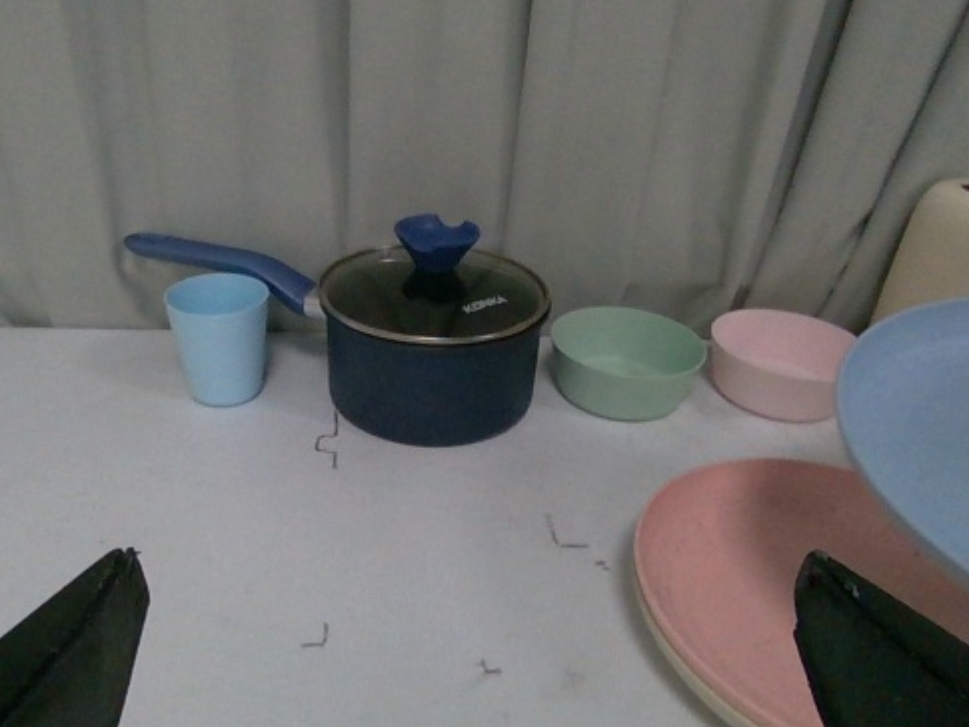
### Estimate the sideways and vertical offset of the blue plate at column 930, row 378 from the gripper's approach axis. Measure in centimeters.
It's 27.4 centimeters to the right and 12.9 centimeters down.

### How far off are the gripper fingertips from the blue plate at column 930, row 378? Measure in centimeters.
41.1 centimeters away.

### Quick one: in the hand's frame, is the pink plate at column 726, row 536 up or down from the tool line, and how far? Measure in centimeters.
The gripper's vertical error to the pink plate at column 726, row 536, expressed in its own frame, is 24.1 centimeters down.

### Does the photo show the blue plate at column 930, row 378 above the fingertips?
Yes.

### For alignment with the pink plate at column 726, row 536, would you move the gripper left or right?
I'm going with right.

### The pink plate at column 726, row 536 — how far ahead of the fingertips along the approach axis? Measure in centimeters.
28.6 centimeters along the approach axis.

